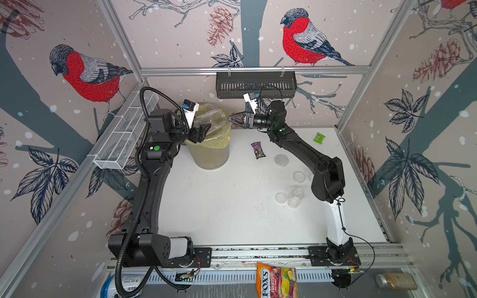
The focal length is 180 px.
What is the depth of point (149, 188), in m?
0.44
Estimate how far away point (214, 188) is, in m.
0.96
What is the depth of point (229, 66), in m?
0.97
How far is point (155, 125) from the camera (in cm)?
52.1
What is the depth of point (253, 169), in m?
1.03
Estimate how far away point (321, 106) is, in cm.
115.3
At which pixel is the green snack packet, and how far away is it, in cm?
(319, 138), 115.8 cm
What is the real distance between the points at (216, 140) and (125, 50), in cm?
60.3
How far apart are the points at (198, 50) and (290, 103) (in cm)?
61.5
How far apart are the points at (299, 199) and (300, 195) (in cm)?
2.1
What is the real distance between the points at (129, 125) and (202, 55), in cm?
49.1
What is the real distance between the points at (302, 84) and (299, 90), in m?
0.04
